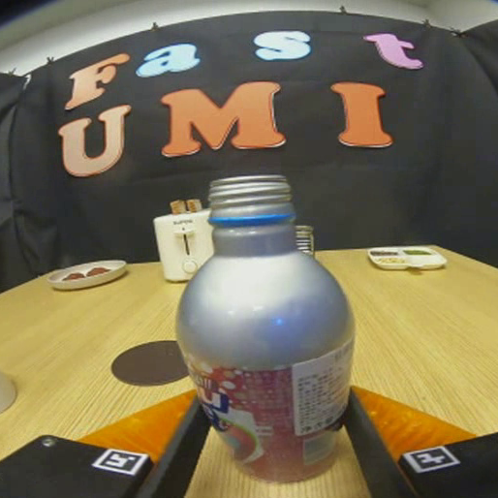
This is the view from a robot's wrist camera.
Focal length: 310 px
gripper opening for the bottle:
64 mm
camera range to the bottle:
97 mm
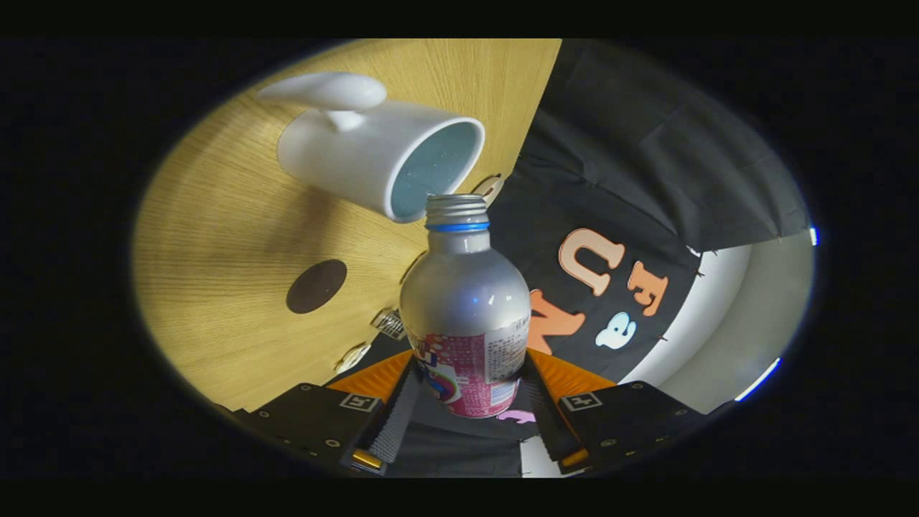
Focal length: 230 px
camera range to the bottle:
95 mm
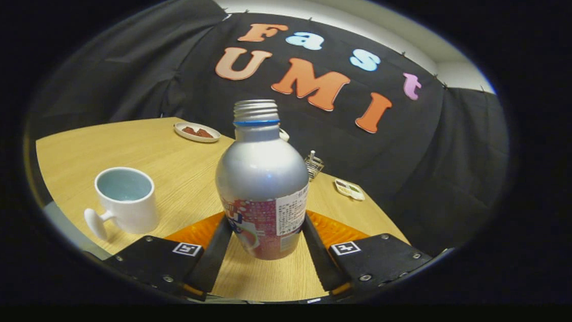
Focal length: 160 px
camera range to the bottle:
95 mm
